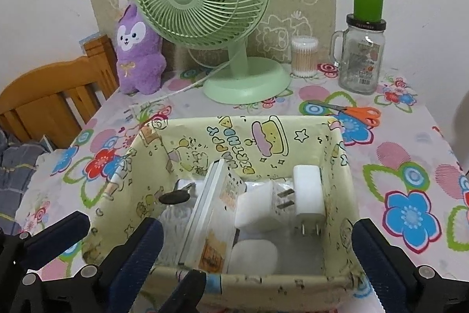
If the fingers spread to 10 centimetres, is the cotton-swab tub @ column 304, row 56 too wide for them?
no
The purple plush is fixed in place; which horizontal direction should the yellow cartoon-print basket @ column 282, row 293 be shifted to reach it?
left
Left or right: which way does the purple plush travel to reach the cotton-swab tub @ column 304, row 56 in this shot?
right
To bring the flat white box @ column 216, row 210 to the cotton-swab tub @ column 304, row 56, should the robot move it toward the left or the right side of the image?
right
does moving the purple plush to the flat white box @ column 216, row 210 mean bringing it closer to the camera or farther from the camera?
closer
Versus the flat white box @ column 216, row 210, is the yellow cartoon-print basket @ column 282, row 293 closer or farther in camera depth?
closer
